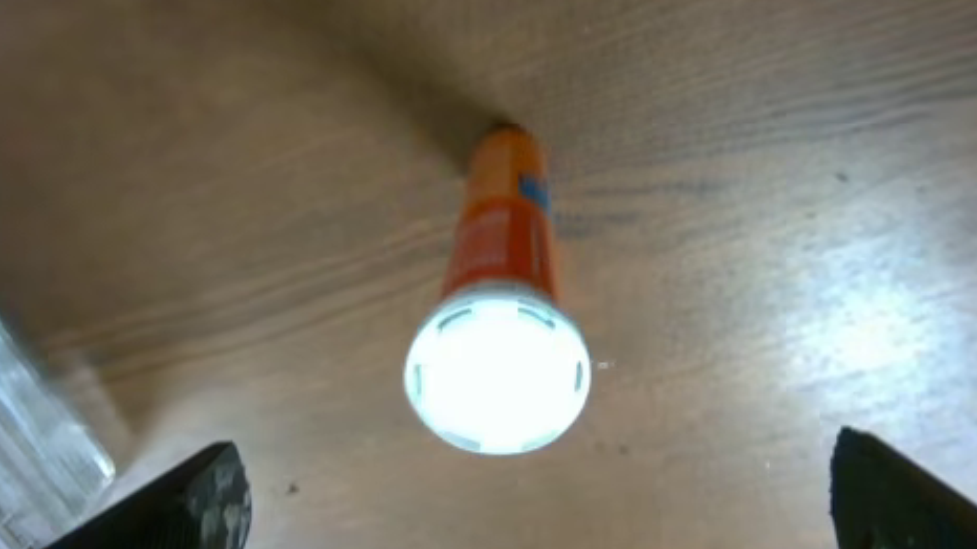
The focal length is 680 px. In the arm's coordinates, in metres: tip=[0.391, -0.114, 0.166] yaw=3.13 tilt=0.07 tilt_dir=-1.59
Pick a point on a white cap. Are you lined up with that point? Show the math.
White cap: pixel (497, 359)
Spot straight below the gripper: (511, 362)
Error right in the picture ≈ -0.002 m
Error up in the picture ≈ 0.001 m
Picture right, in the arm's axes = (cos(yaw), sin(yaw)) = (cos(3.13), sin(3.13)) = (-1.000, 0.012)
Picture up, in the arm's axes = (-sin(yaw), cos(yaw)) = (-0.012, -1.000)
Move = error right × picture right + error up × picture up = -0.002 × (-1.000, 0.012) + 0.001 × (-0.012, -1.000) = (0.002, -0.001) m
New position = tip + move = (0.391, -0.114) + (0.002, -0.001) = (0.393, -0.115) m
Length of the move = √(0.002² + (-0.001)²) = 0.002 m
Lined up (within 0.02 m)? 0.002 < 0.02, so yes
